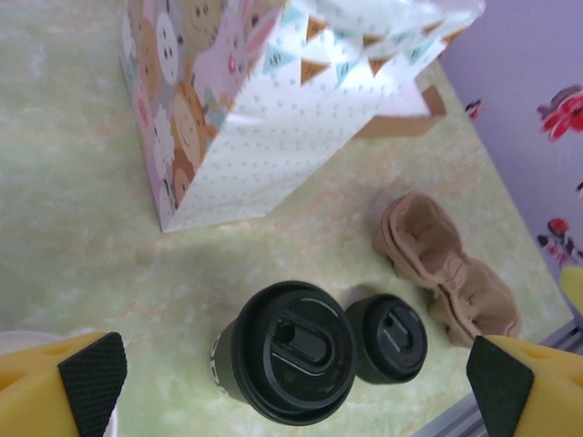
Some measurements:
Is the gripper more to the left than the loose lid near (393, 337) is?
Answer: yep
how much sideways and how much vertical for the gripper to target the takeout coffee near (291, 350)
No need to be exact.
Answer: left 0 cm, down 10 cm
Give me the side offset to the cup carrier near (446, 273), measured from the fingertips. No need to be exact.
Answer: right 17 cm
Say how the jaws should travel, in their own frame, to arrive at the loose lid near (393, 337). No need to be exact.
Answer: right 10 cm, down 20 cm, forward 19 cm
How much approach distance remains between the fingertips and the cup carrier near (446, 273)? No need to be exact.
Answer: ~26 cm
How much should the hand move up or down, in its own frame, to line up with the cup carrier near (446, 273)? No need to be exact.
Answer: down 19 cm
